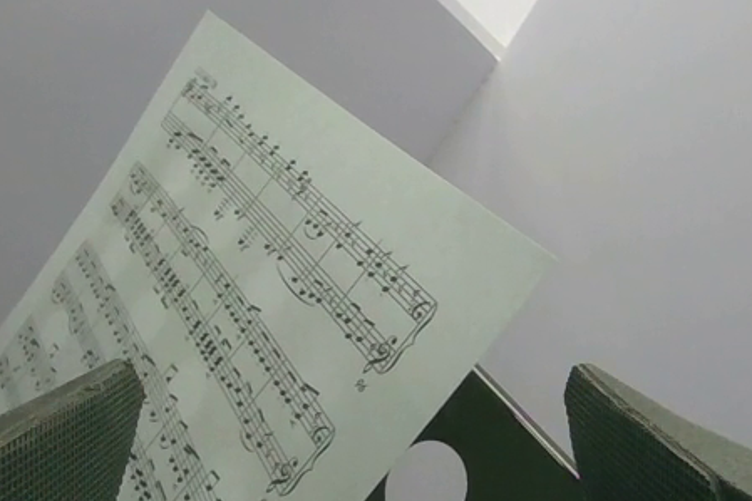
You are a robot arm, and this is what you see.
Input: Am I to the right of the sheet-music page, meaning I should slide left? Answer in JSON.
Output: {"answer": true}
Input: How far away does the sheet-music page sit from the point where this was shot, in meters? Answer in JSON.
Output: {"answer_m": 0.208}
